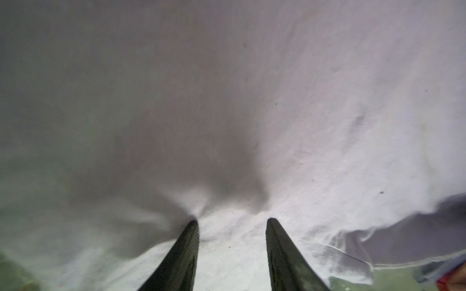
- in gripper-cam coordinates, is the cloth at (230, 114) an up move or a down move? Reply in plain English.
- Up, in the camera frame.
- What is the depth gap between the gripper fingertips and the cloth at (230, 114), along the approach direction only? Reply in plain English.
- I'd say 0.7 centimetres.
